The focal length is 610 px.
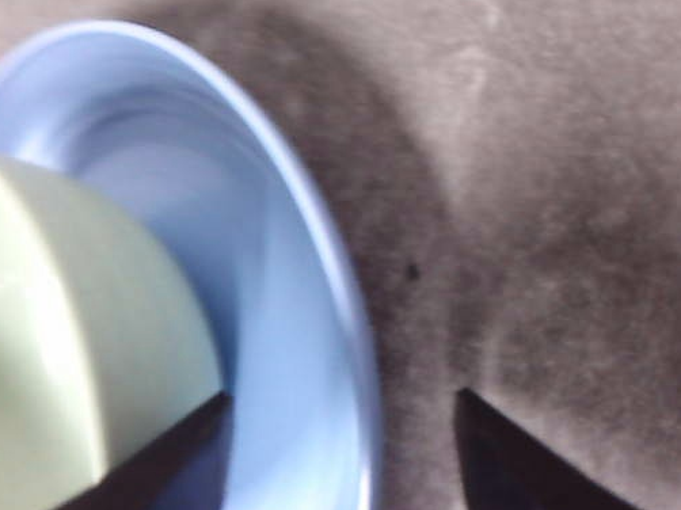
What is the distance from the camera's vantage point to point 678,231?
112 millimetres

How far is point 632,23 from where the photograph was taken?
4.51 inches

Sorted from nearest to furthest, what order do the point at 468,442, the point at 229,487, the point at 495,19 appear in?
the point at 468,442 → the point at 495,19 → the point at 229,487

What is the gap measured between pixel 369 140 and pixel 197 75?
0.047 m

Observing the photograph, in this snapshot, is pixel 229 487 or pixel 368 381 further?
pixel 229 487

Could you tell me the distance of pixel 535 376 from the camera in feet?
0.423

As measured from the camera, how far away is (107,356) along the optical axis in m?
0.114

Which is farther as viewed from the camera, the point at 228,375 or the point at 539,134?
the point at 228,375

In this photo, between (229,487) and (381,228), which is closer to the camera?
(381,228)

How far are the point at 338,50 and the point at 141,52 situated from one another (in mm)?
53

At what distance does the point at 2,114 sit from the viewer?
0.654 ft

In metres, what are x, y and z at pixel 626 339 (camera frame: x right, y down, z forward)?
(0.055, 0.016, 0.118)

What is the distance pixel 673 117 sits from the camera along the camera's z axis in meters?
0.111

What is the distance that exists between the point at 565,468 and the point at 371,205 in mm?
79

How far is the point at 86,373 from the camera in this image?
107 mm

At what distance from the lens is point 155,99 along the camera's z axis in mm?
170

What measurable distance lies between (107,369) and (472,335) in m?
0.076

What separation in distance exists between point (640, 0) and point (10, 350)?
8.22 inches

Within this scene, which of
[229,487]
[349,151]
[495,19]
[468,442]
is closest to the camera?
[468,442]

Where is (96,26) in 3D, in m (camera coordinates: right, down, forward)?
(-0.066, -0.062, 0.167)

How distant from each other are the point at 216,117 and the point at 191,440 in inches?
3.52

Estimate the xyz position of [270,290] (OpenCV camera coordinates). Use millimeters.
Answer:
(-18, 9, 160)

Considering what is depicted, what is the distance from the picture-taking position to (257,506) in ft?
0.557
